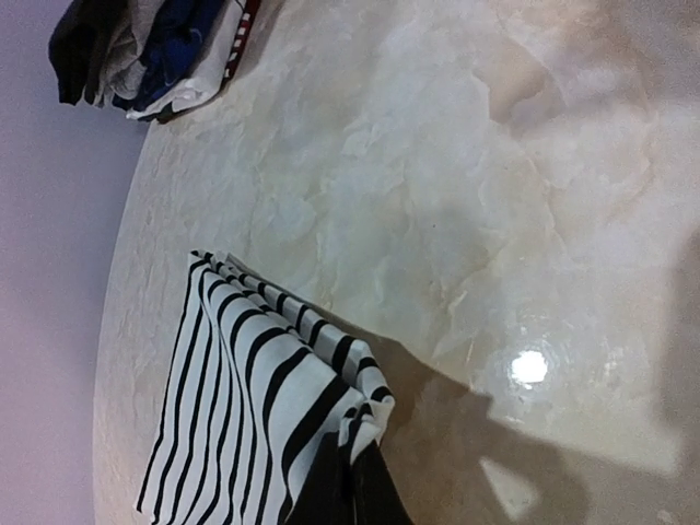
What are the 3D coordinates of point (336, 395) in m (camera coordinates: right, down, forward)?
(-0.003, 0.043, 0.111)

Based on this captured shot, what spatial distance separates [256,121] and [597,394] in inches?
9.87

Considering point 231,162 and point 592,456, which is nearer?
point 592,456

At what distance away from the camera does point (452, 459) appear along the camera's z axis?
111 millimetres

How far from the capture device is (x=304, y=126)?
8.13 inches

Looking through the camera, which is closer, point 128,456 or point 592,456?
point 592,456

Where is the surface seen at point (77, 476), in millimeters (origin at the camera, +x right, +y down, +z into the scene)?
(-429, 349, 411)

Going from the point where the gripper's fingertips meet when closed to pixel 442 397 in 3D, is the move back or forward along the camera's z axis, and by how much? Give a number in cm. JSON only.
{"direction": "forward", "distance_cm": 2.7}

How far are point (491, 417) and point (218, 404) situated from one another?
168 millimetres

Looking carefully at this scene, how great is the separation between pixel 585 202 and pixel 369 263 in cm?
8.7

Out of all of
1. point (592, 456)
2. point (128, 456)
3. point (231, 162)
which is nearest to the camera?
point (592, 456)

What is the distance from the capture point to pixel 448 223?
0.133 metres

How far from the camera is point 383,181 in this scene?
15.8cm

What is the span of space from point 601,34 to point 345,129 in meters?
0.128

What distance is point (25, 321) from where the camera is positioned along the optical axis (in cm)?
37.6

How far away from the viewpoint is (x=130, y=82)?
0.970 feet

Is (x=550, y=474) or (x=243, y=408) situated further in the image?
(x=243, y=408)

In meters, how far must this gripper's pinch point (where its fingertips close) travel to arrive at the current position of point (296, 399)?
0.033

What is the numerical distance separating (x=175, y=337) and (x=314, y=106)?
0.645 feet

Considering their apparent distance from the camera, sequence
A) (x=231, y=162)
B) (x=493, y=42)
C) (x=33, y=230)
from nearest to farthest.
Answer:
(x=493, y=42), (x=231, y=162), (x=33, y=230)

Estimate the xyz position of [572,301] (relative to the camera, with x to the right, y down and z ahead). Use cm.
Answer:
(6.8, 1.3, 9.8)

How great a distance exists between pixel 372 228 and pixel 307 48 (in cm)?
15.2

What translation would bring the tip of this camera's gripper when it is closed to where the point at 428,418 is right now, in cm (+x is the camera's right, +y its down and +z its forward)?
(2.8, 0.4, 2.8)

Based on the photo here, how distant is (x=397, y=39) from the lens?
17.1cm

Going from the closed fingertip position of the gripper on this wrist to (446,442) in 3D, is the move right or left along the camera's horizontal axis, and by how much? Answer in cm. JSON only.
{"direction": "right", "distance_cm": 3.4}

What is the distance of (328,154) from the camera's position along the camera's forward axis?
0.186m

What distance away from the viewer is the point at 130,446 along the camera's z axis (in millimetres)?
304
